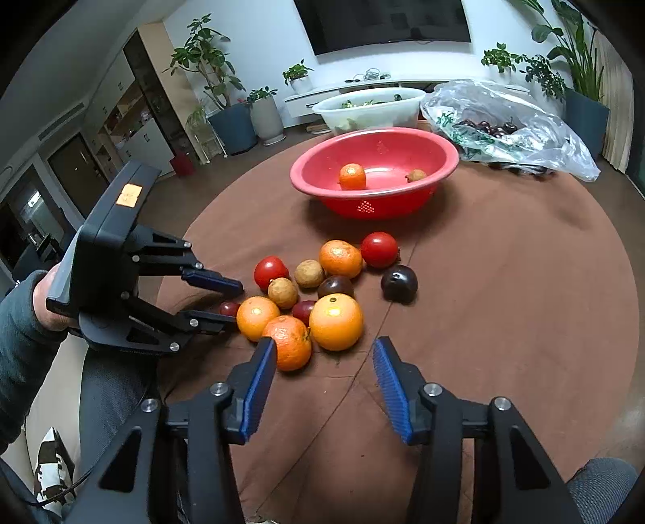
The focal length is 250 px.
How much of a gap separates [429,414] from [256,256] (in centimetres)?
24.6

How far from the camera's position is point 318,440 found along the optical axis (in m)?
0.136

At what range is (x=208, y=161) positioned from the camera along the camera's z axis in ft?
8.301

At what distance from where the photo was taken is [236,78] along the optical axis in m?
1.698

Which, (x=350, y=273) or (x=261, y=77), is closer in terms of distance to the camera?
(x=350, y=273)

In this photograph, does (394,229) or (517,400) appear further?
(394,229)

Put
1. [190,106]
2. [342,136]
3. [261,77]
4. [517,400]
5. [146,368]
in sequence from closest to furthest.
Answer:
[517,400], [146,368], [342,136], [261,77], [190,106]

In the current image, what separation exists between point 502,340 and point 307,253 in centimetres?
19.8

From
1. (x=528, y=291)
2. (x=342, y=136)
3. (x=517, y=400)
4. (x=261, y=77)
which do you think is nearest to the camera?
(x=517, y=400)

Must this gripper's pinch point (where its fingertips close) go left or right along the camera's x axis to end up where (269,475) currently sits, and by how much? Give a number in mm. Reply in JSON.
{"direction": "left", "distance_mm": 38}

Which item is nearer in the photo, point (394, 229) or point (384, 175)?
point (394, 229)

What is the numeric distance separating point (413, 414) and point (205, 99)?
3.011 meters

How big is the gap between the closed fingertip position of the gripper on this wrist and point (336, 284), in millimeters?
66

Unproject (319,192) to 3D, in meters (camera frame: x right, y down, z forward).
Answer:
(-0.003, -0.079, 0.215)

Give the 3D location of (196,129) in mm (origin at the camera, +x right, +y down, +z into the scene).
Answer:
(-1465, -1736, 2199)

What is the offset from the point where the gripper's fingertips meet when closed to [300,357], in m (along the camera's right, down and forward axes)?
(-0.016, 0.015, 0.028)

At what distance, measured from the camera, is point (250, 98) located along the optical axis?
1.732m

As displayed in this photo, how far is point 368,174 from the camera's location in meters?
0.322

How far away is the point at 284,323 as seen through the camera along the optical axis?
16.5 centimetres

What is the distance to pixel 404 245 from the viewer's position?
8.84 inches

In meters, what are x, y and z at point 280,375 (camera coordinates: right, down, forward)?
(-0.032, 0.072, 0.175)

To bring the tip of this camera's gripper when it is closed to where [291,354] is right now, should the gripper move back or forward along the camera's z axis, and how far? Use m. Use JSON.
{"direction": "forward", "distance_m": 0.026}

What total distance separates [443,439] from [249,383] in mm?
68

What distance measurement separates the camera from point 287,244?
0.895 feet

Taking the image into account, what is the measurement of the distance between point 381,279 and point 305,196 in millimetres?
201

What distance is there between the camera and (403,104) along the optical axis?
1.045 ft

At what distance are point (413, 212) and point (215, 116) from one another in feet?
8.491
